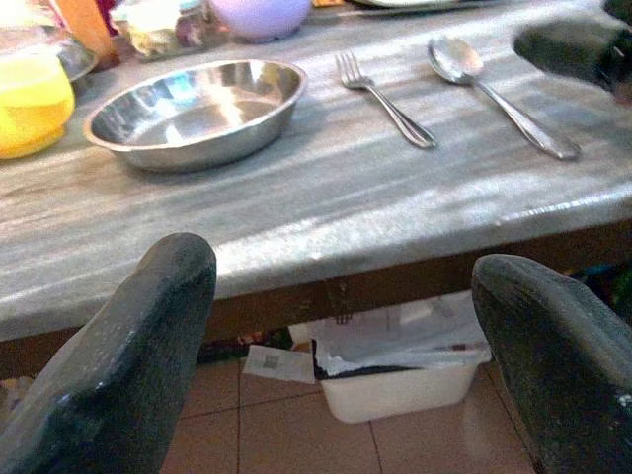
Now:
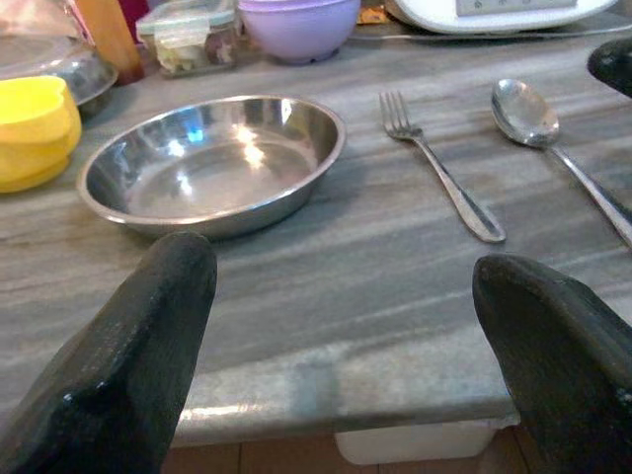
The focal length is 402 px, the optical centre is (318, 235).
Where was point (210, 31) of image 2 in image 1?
[180, 14]
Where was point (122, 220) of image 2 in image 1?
[128, 149]
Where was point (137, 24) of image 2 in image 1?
[111, 12]
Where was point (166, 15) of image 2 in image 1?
[137, 2]
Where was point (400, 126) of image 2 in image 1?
[354, 78]
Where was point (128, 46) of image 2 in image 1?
[104, 34]
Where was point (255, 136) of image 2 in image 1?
[230, 96]
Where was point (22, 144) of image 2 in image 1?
[27, 108]
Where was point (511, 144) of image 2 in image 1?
[445, 84]
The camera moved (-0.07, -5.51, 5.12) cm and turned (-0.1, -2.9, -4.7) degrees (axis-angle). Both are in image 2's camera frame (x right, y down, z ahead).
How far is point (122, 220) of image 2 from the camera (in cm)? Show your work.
Same point in image 1: (128, 149)
Lens distortion: small
Corrected for the turn = (128, 149) rotated by (0.1, 2.9, 4.7) degrees = (160, 136)
Parallax in y = 136 - 220 = -84 px
Pixels from centre = 136 - 235 = -99 px
Depth = (focal length × move down - pixels from centre × move ahead) / parallax = (402 × (-5.51) - (-99) × 5.12) / (-84) = (-2215.02 - (-506.88)) / (-84) = -1708.14 / (-84) = 20.3 cm
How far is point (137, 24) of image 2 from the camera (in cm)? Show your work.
Same point in image 1: (111, 12)
Lens distortion: small
Corrected for the turn = (111, 12) rotated by (0.1, 2.9, 4.7) degrees = (154, 1)
Parallax in y = 1 - 24 = -23 px
Pixels from centre = 1 - 235 = -234 px
Depth = (focal length × move down - pixels from centre × move ahead) / parallax = (402 × (-5.51) - (-234) × 5.12) / (-23) = (-2215.02 - (-1198.08)) / (-23) = -1016.94 / (-23) = 44.2 cm
